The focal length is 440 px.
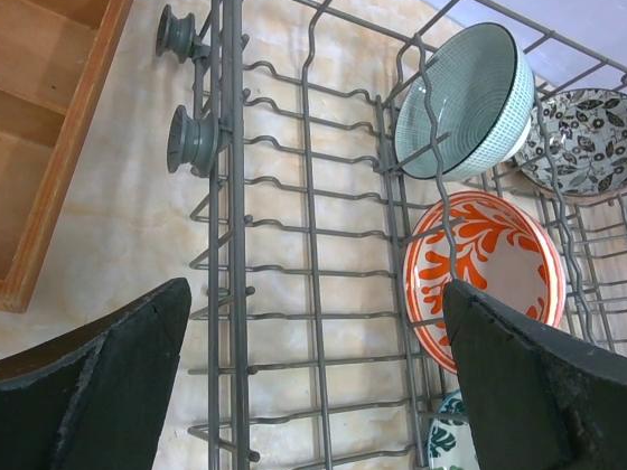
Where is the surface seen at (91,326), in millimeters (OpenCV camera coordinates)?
(-53, 22, 103)

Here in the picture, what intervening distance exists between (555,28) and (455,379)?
16.56 inches

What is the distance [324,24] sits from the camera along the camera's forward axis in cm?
36.2

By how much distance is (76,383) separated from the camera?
0.269ft

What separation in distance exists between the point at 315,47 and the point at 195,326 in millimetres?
236

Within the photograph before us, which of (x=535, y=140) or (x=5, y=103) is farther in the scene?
(x=535, y=140)

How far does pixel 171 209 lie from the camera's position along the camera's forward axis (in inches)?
10.15

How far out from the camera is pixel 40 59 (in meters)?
0.242

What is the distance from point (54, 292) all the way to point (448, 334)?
0.190m

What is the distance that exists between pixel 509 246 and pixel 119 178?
0.814 feet

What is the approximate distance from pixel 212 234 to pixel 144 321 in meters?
0.097

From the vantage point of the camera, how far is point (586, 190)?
416mm

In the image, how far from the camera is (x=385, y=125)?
0.362m

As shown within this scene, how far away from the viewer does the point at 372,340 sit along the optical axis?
301mm

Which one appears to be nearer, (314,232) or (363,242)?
(314,232)

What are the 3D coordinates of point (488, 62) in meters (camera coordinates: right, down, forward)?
(0.123, -0.121, 0.304)

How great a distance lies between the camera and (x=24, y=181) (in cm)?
22.2

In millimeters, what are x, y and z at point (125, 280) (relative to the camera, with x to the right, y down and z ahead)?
(-101, 24, 235)

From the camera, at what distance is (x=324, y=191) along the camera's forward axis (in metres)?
0.313

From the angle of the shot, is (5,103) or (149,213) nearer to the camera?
(5,103)

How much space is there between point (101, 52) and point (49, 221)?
0.286 feet

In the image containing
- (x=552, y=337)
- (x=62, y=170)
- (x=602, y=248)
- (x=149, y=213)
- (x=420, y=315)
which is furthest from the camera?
(x=602, y=248)

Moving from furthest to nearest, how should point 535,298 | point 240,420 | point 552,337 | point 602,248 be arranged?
point 602,248
point 535,298
point 240,420
point 552,337
